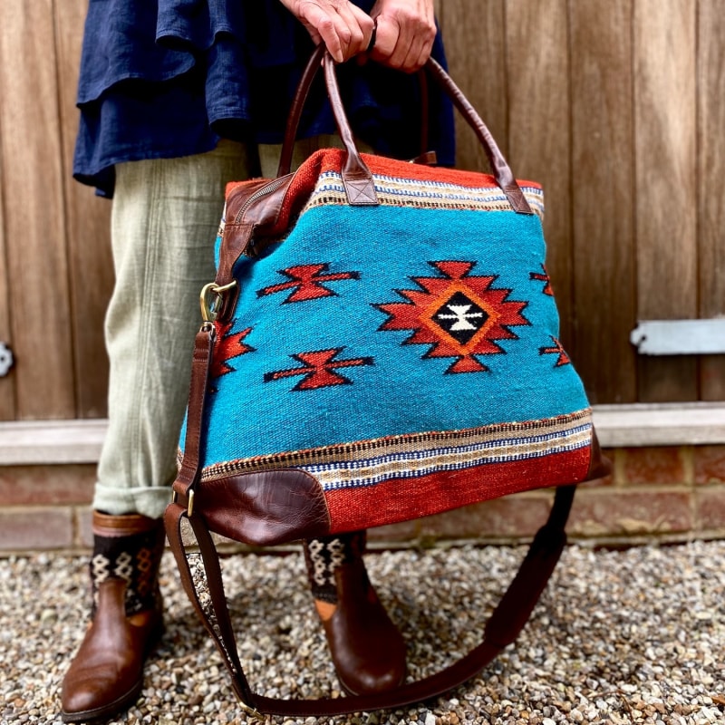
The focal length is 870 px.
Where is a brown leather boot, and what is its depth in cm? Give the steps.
Pixel: (353, 616)
Edge pixels: (326, 538), (381, 691)
Size in the image = sqrt((381 - 326)^2 + (691 - 538)^2) = 163 px
True size ≈ 22.9 cm
Distance = focal length * true size / size in the image = 870 * 22.9 / 163 = 122.2 cm
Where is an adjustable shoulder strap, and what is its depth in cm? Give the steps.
Pixel: (408, 692)
Edge pixels: (208, 631), (531, 609)
Size in the image = sqrt((531 - 208)^2 + (631 - 609)^2) = 324 px
True size ≈ 41.5 cm
Distance = focal length * true size / size in the image = 870 * 41.5 / 324 = 111.4 cm
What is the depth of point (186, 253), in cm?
120.3
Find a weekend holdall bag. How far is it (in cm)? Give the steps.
Pixel: (378, 374)
Edge pixels: (319, 714), (432, 62)
Size in the image = sqrt((432 - 319)^2 + (714 - 62)^2) = 662 px
True size ≈ 76.3 cm
Distance = focal length * true size / size in the image = 870 * 76.3 / 662 = 100.3 cm
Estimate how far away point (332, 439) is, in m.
0.95
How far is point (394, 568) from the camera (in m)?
1.55
